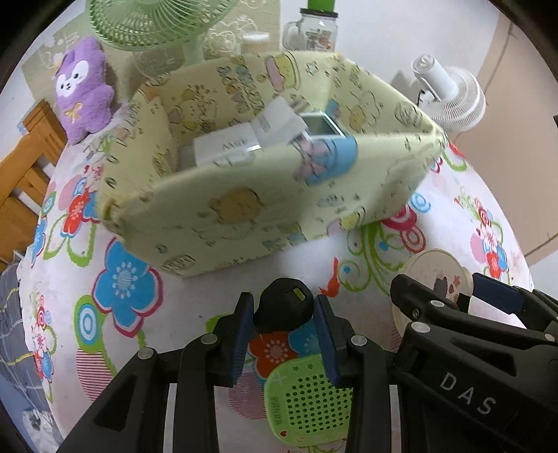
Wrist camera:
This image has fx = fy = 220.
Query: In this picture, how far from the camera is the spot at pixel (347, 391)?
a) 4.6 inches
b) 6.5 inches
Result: a) 4.6 inches
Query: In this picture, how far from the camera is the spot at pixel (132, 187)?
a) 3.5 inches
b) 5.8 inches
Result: a) 3.5 inches
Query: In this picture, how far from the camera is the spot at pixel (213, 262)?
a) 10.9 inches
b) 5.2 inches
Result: b) 5.2 inches
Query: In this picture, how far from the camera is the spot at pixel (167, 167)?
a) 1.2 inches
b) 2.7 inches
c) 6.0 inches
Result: c) 6.0 inches
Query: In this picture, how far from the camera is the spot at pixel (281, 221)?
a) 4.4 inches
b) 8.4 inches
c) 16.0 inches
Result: a) 4.4 inches
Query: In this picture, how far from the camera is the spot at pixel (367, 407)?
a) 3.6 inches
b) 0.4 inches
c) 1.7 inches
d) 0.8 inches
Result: c) 1.7 inches
